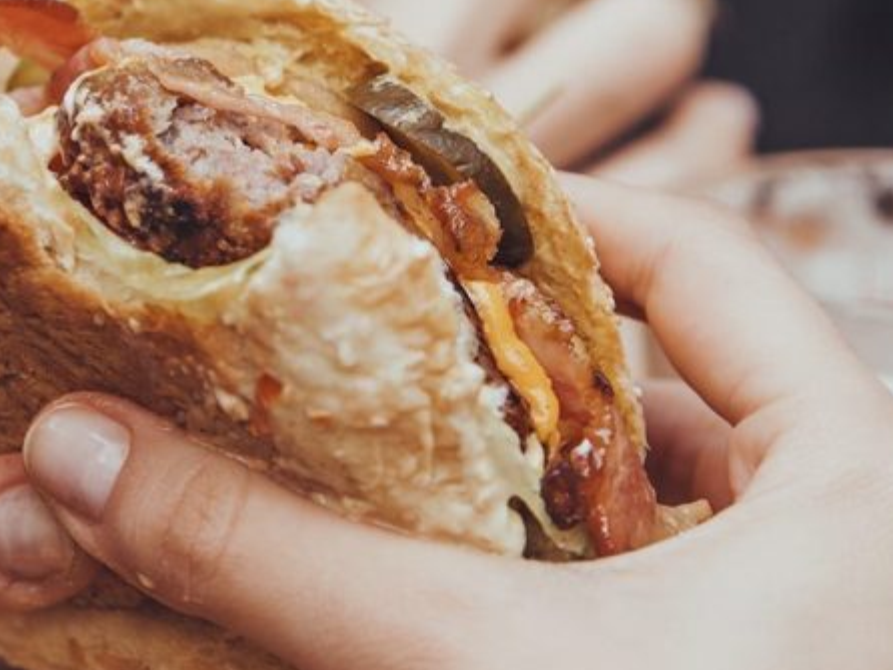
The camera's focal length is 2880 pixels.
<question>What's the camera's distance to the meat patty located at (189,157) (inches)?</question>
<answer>Roughly 12.7 in.</answer>
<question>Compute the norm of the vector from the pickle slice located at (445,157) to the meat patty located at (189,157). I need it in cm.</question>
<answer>Close to 3.2 cm.</answer>
